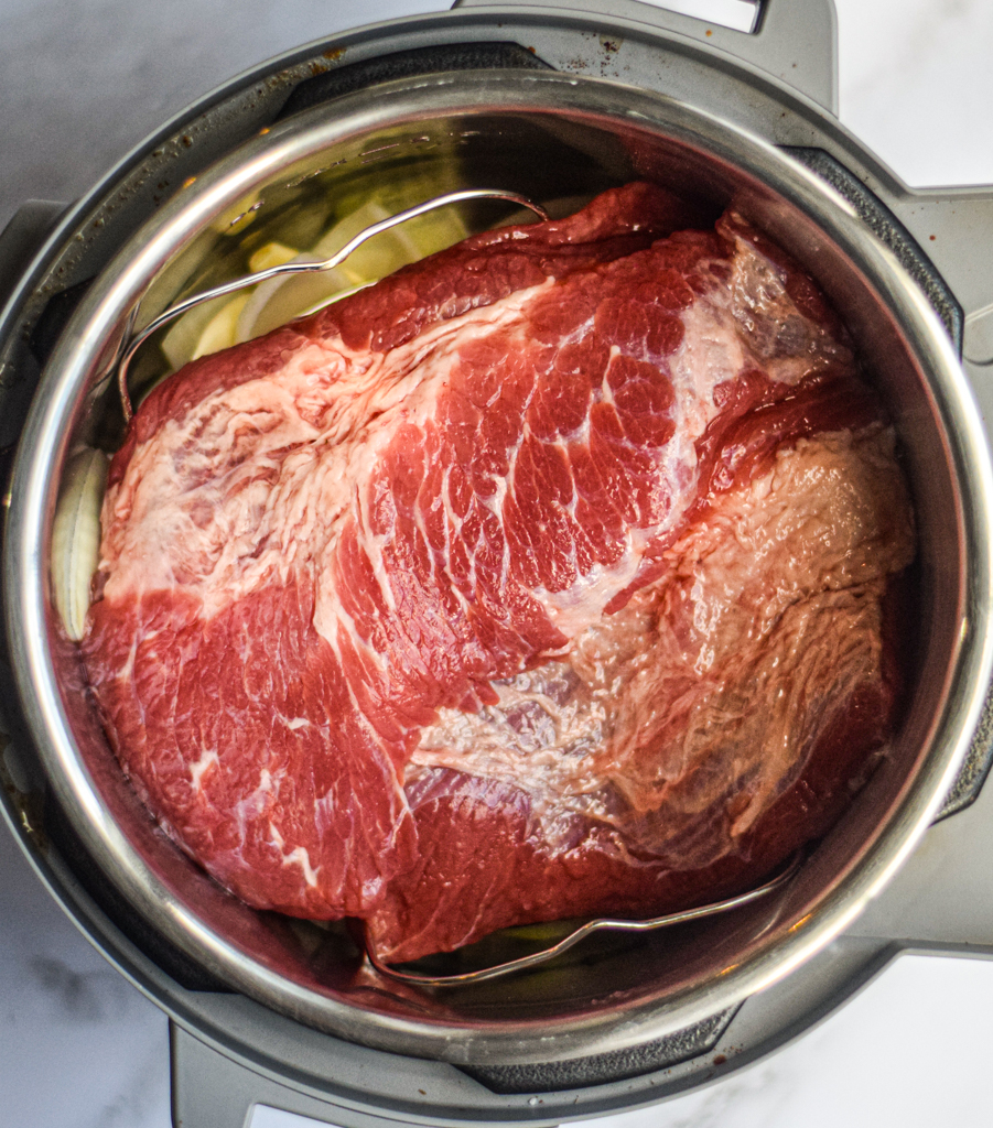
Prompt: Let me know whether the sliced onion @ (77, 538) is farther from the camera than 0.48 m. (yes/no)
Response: No.

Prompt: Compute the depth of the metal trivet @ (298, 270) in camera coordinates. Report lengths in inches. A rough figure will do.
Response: Roughly 12 in from the viewpoint.

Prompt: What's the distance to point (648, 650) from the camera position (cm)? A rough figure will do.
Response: Somewhere near 29 cm.

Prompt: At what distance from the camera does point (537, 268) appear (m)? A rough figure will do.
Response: Approximately 0.29 m.

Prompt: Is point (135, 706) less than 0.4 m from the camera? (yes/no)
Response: Yes.

